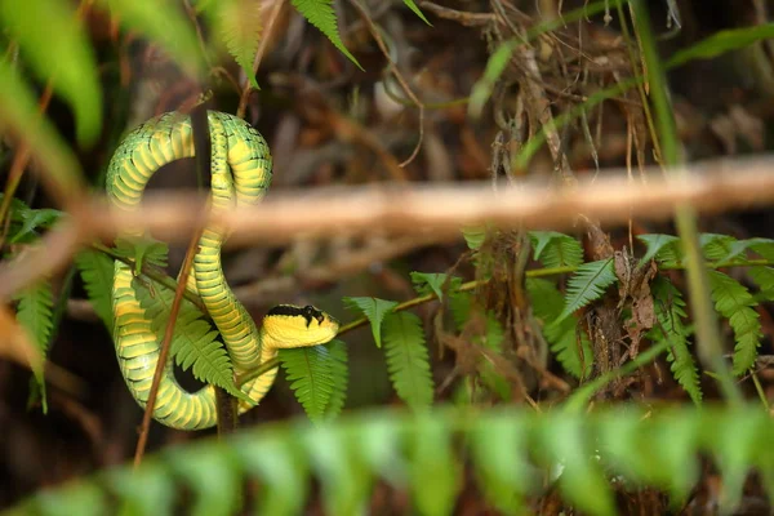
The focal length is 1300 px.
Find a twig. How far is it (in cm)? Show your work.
Position in the image: (165, 350)
Edge pixels: (134, 466), (196, 234)
Size in pixels = √((196 − 134)² + (466 − 234)²) = 240 px
Actual size ≈ 11.5 cm
Distance = focal length × actual size / size in pixels = 1300 × 11.5 / 240 = 62.3 cm
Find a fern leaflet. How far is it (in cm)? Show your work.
Position in the image: (38, 323)
Edge pixels: (35, 284), (44, 412)
Size in pixels = √((44 − 35)² + (412 − 284)²) = 128 px
Actual size ≈ 6.6 cm
Distance = focal length × actual size / size in pixels = 1300 × 6.6 / 128 = 67.0 cm
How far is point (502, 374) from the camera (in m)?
0.679
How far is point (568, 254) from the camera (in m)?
0.702
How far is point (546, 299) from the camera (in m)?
0.712
